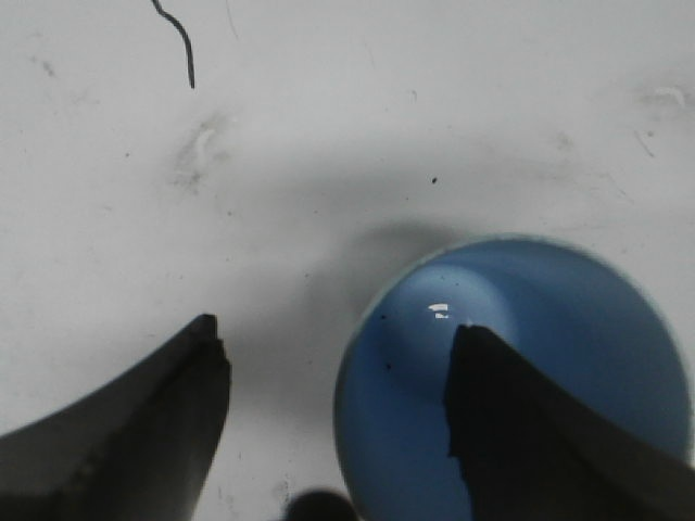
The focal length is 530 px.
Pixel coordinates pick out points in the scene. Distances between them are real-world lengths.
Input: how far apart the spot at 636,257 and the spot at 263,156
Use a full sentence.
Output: The 3D distance between the spot at 636,257 and the spot at 263,156 comes to 14.1 cm.
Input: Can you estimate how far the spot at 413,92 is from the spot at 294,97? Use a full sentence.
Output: The spot at 294,97 and the spot at 413,92 are 4.3 cm apart.
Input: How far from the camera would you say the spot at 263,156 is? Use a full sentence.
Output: From where the picture was taken, the spot at 263,156 is about 19.4 cm away.
